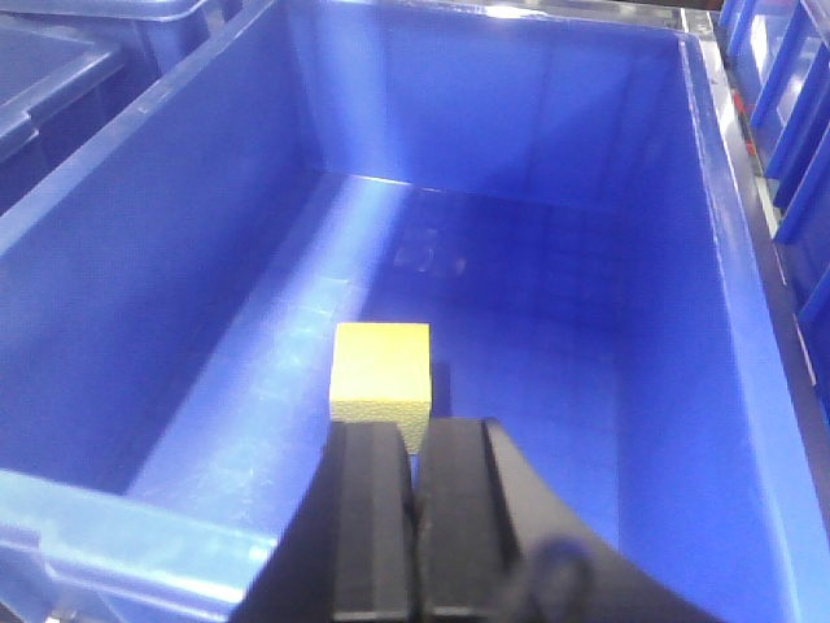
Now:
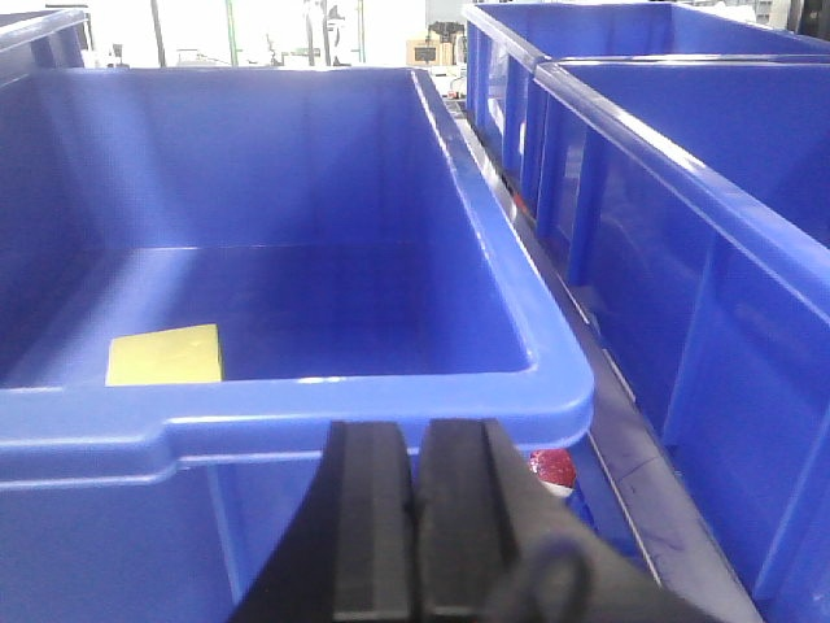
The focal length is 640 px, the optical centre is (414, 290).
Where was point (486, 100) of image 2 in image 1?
[752, 17]
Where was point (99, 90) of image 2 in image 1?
[343, 15]
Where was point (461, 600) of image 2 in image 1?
on the gripper
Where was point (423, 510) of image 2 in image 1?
on the gripper
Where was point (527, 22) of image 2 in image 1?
out of view
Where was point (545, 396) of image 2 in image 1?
out of view
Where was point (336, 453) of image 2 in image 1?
on the gripper
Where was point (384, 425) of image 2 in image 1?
on the gripper
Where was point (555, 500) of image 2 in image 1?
on the gripper
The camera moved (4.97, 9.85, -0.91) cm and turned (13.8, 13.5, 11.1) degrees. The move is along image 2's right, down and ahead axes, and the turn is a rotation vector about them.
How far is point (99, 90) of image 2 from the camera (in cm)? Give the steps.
Same point in image 1: (343, 15)
Lens distortion: small
With the camera's turn undone = (343, 15) rotated by (-13.8, -13.5, -11.1) degrees = (156, 205)
Parallax in y = 205 - 90 = 115 px
Pixels from centre = 205 - 290 = -85 px
Depth = (focal length * move down - pixels from centre * move ahead) / parallax = (640 * 9.85 - (-85) * (-0.91)) / 115 = (6304 - 77.35) / 115 = 6226.65 / 115 = 54.1 cm
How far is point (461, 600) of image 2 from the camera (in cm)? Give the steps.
Same point in image 1: it moves with the camera, so can't triangulate
Estimated depth ~ 7.1 cm
